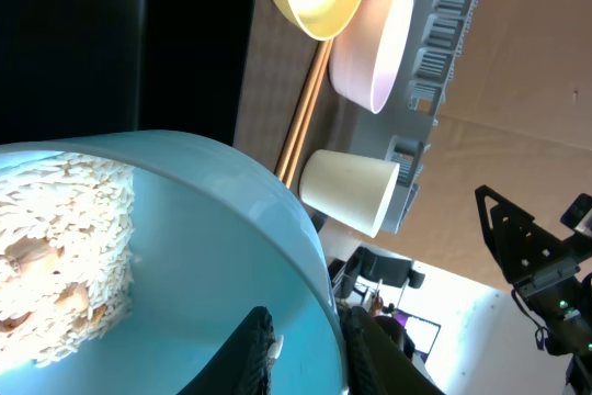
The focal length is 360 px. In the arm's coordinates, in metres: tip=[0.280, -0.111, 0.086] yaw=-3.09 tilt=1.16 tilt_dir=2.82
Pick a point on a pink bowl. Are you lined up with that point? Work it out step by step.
Pink bowl: at (370, 44)
Going straight down, the gripper lands at: (86, 225)
Offset right in the image ~ 0.244 m
Offset up in the image ~ -0.024 m (measured parallel to the ground, though from here the point appears above the landing spot)
Image right, in the arm's axes = (cos(yaw), sin(yaw)) = (cos(-3.09), sin(-3.09)) = (-0.999, -0.052)
Image up, in the arm's axes = (-sin(yaw), cos(yaw)) = (0.052, -0.999)
Move = offset right * image right + offset up * image up = 0.244 * (-0.999, -0.052) + (-0.024) * (0.052, -0.999) = (-0.245, 0.011) m
New position = tip + move = (0.280, -0.111) + (-0.245, 0.011) = (0.035, -0.100) m
Distance to move = sqrt((-0.245)**2 + 0.011**2) = 0.245 m
Lined up (within 0.02 m)? 0.245 >= 0.02, so no
